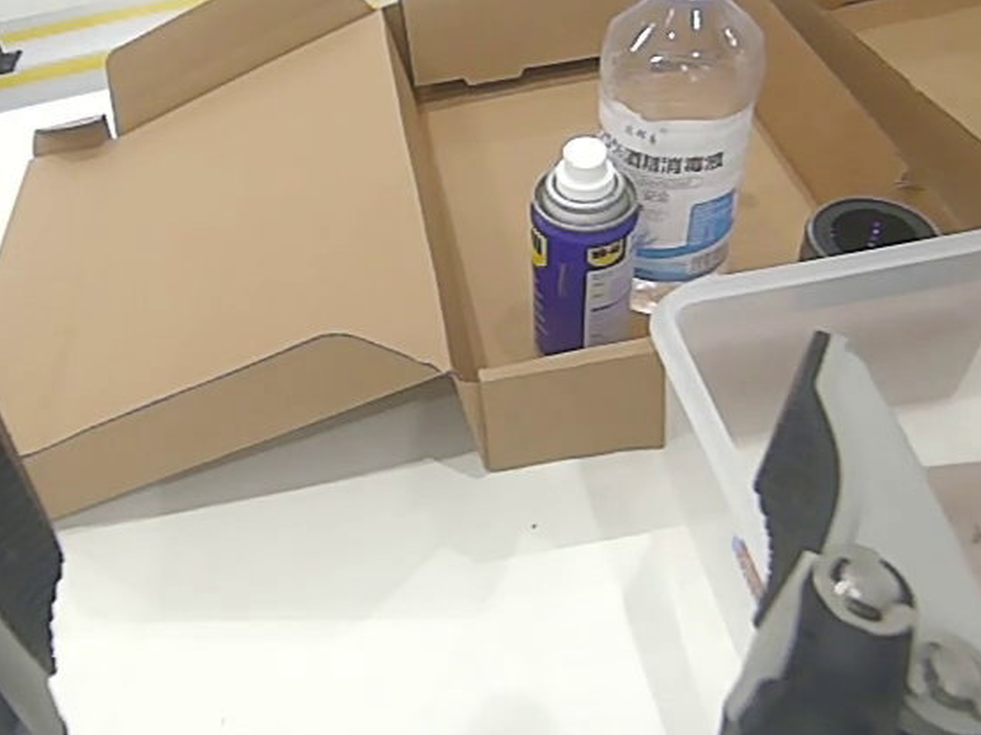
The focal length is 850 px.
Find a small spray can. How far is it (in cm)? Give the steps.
Location: (583, 204)
Endpoints: (532, 245), (633, 245)
Size in pixels = 633 - 532 = 101 px
Actual size ≈ 4.0 cm
Depth = focal length * actual size / size in pixels = 850 * 4.0 / 101 = 33.7 cm
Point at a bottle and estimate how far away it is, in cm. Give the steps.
Location: (686, 61)
Endpoints: (601, 109), (751, 109)
Size in pixels = 751 - 601 = 150 px
Actual size ≈ 5.7 cm
Depth = focal length * actual size / size in pixels = 850 * 5.7 / 150 = 32.3 cm
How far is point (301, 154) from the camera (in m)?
0.466
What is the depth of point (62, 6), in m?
2.496
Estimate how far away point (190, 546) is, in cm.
37.1
